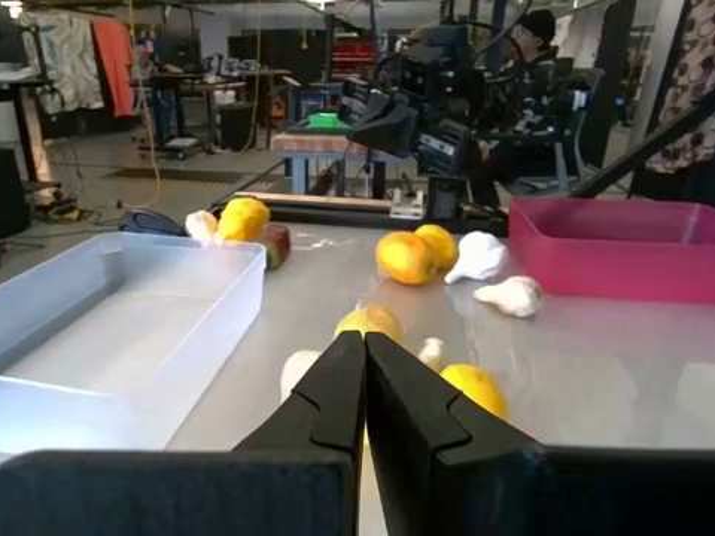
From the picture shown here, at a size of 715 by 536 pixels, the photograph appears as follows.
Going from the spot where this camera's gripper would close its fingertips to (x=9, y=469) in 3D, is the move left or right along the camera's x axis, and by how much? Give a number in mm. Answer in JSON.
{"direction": "left", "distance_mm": 27}

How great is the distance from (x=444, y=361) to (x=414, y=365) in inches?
12.01

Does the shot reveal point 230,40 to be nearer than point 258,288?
No

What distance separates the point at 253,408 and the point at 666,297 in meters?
0.451

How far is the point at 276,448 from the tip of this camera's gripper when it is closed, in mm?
55

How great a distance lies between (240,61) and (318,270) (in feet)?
14.989

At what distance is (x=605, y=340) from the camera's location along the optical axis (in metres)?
0.460

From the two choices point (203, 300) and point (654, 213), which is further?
point (654, 213)

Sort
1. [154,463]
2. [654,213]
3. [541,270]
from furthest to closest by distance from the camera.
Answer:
1. [654,213]
2. [541,270]
3. [154,463]

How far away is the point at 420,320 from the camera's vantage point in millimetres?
483

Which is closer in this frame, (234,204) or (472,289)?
(472,289)

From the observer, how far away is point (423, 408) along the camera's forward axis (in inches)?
2.75

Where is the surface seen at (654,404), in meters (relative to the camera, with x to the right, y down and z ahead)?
(0.222, 0.103, 0.375)

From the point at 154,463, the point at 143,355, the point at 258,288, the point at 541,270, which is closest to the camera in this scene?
the point at 154,463

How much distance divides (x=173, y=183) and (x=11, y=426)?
4215 millimetres

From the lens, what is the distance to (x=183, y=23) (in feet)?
14.255

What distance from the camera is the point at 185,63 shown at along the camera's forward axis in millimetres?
4451

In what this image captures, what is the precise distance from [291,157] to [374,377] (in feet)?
5.868

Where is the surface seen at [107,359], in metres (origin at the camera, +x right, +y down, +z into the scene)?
(-0.211, 0.077, 0.392)

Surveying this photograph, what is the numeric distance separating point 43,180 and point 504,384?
431.4 cm

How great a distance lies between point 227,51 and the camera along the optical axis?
4.551 metres

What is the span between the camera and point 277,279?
56.4 cm

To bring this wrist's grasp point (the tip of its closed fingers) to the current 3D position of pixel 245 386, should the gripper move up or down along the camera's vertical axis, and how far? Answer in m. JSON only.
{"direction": "down", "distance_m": 0.072}

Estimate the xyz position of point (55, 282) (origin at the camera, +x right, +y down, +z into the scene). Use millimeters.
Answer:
(-277, 13, 421)

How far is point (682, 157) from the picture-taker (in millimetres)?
3833

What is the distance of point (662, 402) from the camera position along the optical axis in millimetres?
376

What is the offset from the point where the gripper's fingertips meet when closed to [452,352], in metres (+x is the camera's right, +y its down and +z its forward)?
(0.080, 0.054, 0.319)
